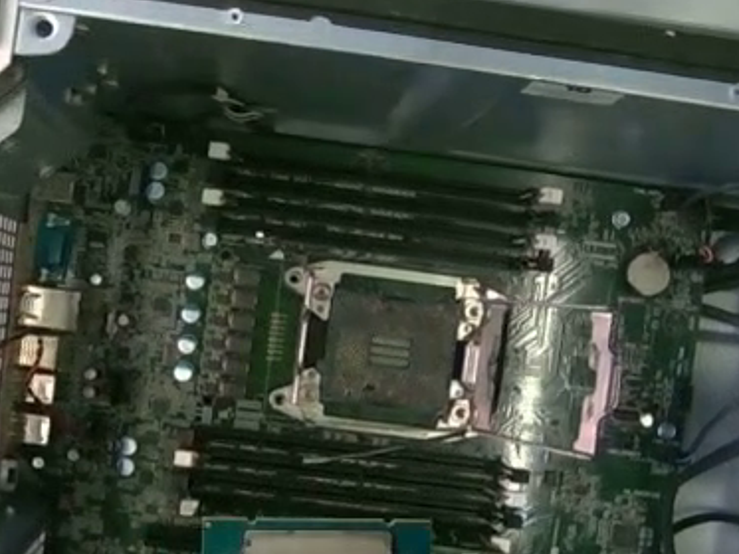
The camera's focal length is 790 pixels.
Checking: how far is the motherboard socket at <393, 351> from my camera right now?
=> Approximately 36.2 cm.
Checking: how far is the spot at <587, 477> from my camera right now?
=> Approximately 37.7 cm.
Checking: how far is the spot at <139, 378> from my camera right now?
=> Approximately 34.7 cm.
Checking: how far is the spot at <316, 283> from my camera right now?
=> Approximately 35.8 cm.
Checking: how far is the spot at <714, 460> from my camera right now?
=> Approximately 34.5 cm.
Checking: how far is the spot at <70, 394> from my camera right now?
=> Approximately 34.0 cm.
